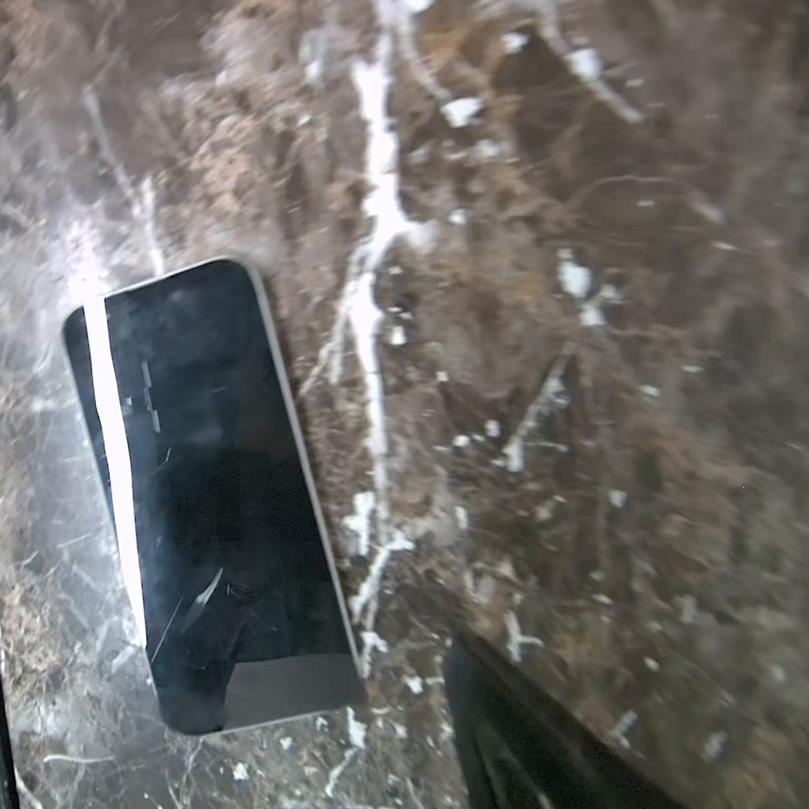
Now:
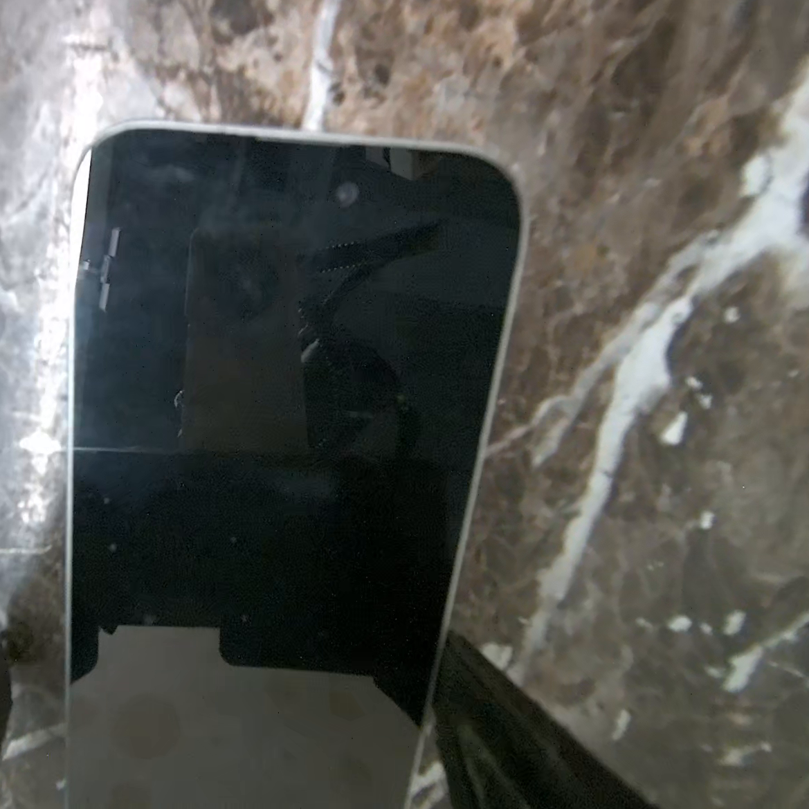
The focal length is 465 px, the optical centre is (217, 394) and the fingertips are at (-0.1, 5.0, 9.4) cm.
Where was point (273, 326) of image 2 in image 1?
[169, 365]
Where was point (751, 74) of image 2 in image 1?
[344, 168]
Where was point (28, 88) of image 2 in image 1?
[33, 308]
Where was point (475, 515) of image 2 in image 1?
[315, 423]
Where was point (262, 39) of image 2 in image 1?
[125, 246]
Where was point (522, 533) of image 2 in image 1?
[345, 422]
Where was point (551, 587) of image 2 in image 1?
[376, 447]
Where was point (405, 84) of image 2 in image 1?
[193, 238]
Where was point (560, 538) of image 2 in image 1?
[367, 417]
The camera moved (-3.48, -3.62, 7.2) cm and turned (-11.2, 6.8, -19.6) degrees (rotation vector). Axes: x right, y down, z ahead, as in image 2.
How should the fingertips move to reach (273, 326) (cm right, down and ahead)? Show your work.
Match in image 1: (169, 365)
Lens distortion: small
Without the rotation = (169, 365) rotated by (11.2, -6.8, 19.6) degrees = (140, 247)
Shift in x = 140 - 273 = -133 px
Pixels from centre = 140 - 217 = -77 px
Depth = (focal length * move right - pixels from centre * move ahead) / shift = (465 * (-3.48) - (-77) * 7.2) / (-133) = (-1618.2 - (-554.4)) / (-133) = -1063.8 / (-133) = 8.0 cm
Right of the camera = (x - centre x) * depth / focal length = (273 - 217) * 8.0 / 465 = 1.0 cm
Down from the camera = (y - centre y) * depth / focal length = (326 - 394) * 8.0 / 465 = -1.2 cm
From the fingertips = (right, down, depth) - fingertips = (1.0, -1.2, 8.0) - (-0.1, 5.0, 9.4) = (1.1, -6.2, -1.4) cm
Between the fingers? no
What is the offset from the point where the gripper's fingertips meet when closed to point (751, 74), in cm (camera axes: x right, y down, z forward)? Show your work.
Match in image 1: (344, 168)
Lens distortion: small
Without the rotation = (344, 168) rotated by (11.2, -6.8, 19.6) degrees = (387, 109)
Shift in x = 387 - 751 = -364 px
Pixels from centre = 387 - 217 = 170 px
Depth = (focal length * move right - pixels from centre * move ahead) / shift = (465 * (-3.48) - 170 * 7.2) / (-364) = (-1618.2 - 1224) / (-364) = -2842.2 / (-364) = 7.8 cm
Right of the camera ≈ 9.0 cm
Down from the camera ≈ -5.1 cm
From the fingertips = (right, down, depth) - fingertips = (9.0, -5.1, 7.8) - (-0.1, 5.0, 9.4) = (9.1, -10.1, -1.6) cm
Between the fingers? no
